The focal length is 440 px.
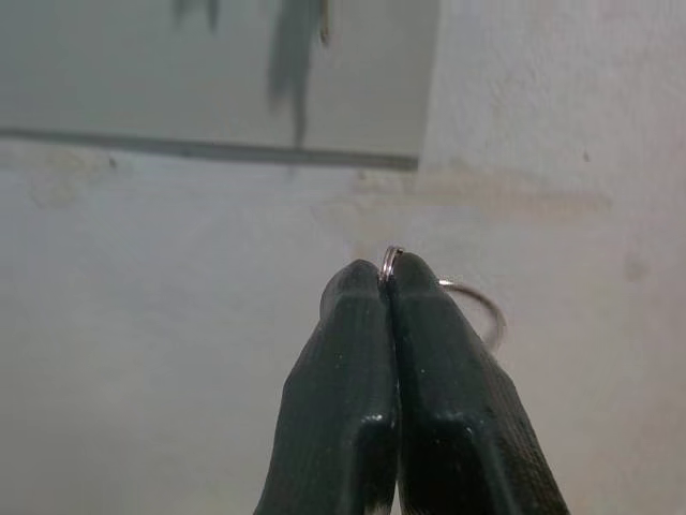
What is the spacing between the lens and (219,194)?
29.8 centimetres

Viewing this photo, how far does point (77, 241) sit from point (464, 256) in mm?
287

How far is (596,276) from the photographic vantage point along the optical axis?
29.1 centimetres

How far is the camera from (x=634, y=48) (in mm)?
235

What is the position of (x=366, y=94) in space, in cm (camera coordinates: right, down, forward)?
(1.4, -9.4, 25.7)

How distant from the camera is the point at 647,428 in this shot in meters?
0.336

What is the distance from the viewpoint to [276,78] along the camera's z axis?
259 mm

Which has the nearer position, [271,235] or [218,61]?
[218,61]

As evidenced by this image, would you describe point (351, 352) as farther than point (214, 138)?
No

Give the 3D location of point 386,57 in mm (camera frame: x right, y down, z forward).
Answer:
(25, -112, 247)

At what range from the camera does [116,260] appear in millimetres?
330

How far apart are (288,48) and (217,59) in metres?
0.045

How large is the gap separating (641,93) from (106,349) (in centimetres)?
42.8

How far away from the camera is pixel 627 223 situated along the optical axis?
0.900ft

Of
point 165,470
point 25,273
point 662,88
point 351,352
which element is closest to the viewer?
point 351,352

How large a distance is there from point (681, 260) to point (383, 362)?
305mm

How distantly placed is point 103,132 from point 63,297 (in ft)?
0.487

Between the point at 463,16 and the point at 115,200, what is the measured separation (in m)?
0.257

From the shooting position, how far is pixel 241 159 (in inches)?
11.21

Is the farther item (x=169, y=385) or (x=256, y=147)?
(x=169, y=385)

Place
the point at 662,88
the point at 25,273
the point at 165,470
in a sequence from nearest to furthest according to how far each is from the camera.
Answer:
1. the point at 662,88
2. the point at 25,273
3. the point at 165,470

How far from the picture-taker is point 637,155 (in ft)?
0.842

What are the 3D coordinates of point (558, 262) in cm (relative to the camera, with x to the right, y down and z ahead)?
(14.6, 0.6, 29.0)
